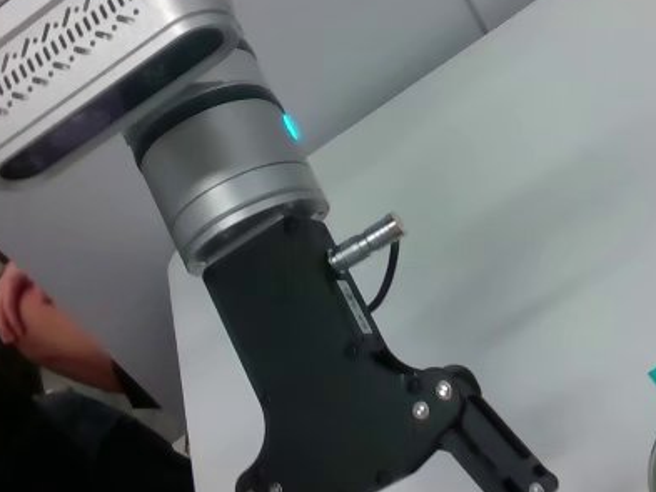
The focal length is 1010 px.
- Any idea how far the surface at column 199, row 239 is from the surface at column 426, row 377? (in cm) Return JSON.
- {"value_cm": 8.9}
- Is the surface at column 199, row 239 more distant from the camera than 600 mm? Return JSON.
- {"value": false}
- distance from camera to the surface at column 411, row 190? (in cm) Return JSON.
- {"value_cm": 63.9}
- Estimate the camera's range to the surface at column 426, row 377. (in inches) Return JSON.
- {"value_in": 12.2}
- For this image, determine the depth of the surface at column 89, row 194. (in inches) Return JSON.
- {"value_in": 29.9}
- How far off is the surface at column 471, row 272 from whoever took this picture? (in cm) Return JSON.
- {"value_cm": 54.9}
